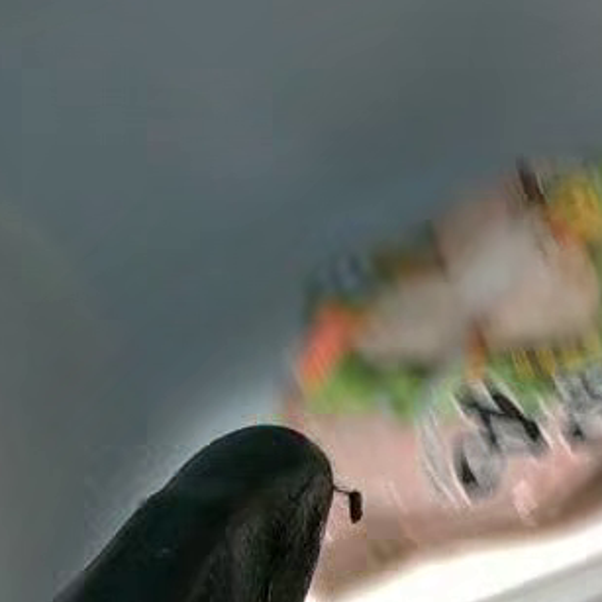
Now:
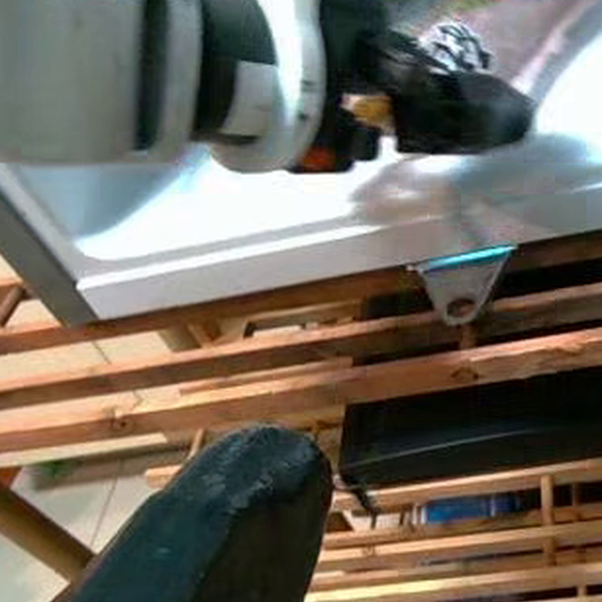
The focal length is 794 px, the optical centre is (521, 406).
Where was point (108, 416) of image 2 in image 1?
out of view
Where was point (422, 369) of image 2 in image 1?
out of view
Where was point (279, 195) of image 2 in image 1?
out of view
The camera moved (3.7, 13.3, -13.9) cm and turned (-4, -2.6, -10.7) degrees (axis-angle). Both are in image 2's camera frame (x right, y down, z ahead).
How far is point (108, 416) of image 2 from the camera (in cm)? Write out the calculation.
In image 1: out of view, so can't triangulate
Estimated depth ≈ 34.8 cm
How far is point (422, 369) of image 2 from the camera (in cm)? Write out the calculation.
In image 1: out of view, so can't triangulate
Estimated depth ≈ 32.8 cm
